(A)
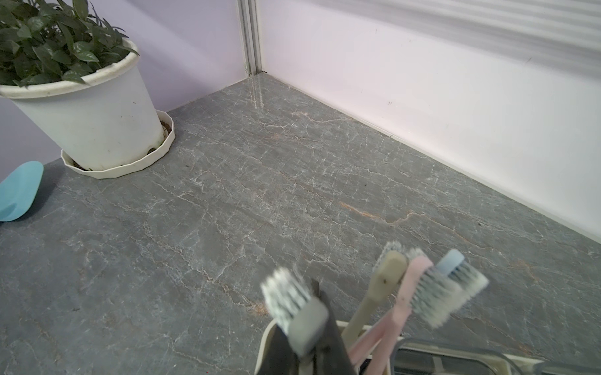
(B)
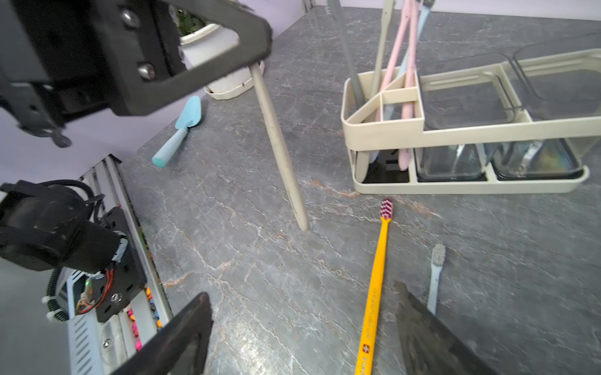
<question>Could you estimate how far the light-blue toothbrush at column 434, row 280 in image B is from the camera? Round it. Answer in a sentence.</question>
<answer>The depth of the light-blue toothbrush at column 434, row 280 in image B is 22 centimetres.</answer>
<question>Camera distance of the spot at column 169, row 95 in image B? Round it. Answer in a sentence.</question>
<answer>Looking through the camera, the spot at column 169, row 95 in image B is about 11 centimetres away.</answer>
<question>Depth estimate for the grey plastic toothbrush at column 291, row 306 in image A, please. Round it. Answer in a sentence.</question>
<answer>Looking through the camera, the grey plastic toothbrush at column 291, row 306 in image A is about 8 centimetres away.</answer>
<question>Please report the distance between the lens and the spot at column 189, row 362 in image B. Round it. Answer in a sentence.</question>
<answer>The depth of the spot at column 189, row 362 in image B is 8 centimetres.</answer>
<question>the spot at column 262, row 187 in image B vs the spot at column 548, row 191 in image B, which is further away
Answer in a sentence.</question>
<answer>Out of the spot at column 262, row 187 in image B and the spot at column 548, row 191 in image B, the one further from the camera is the spot at column 262, row 187 in image B.</answer>
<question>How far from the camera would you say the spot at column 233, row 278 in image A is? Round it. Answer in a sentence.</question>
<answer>Relative to the camera, the spot at column 233, row 278 in image A sits at a depth of 26 centimetres.</answer>
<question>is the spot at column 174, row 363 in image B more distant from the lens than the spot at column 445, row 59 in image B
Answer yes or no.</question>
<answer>no</answer>
